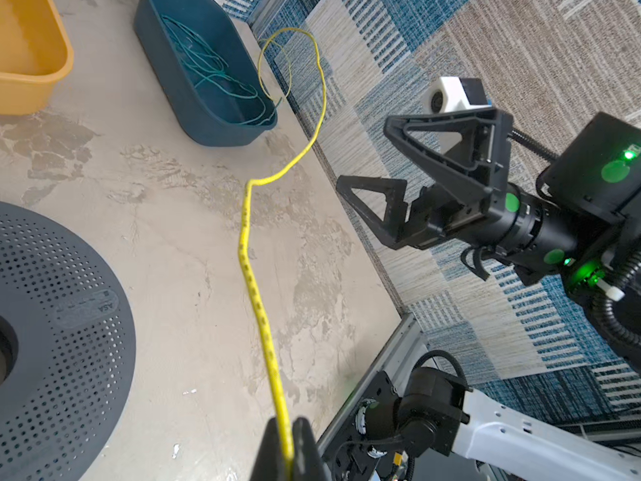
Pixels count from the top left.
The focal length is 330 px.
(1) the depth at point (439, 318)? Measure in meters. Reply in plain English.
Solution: Point (439, 318) has a depth from the camera of 0.738 m.
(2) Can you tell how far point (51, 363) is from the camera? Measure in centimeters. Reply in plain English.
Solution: Point (51, 363) has a depth from the camera of 20.4 cm.
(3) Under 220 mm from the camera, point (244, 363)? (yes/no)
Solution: no
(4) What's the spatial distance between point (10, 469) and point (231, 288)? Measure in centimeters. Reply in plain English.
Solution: As the crow flies, point (10, 469) to point (231, 288) is 26.5 cm.
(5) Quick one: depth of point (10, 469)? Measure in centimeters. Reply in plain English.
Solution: Point (10, 469) lies at roughly 17.2 cm from the camera.
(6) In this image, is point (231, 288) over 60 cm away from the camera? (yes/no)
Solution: no
